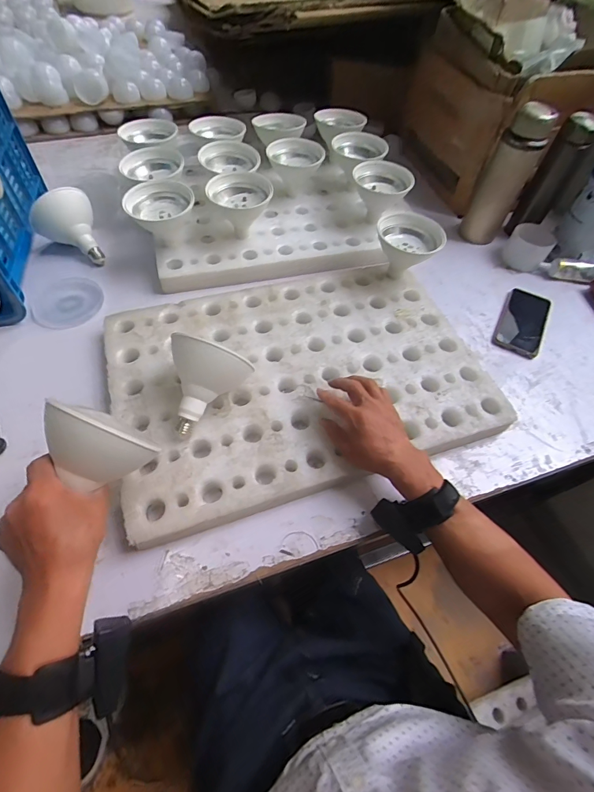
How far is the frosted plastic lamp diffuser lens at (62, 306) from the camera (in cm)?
67.0
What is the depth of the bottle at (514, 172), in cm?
76.8
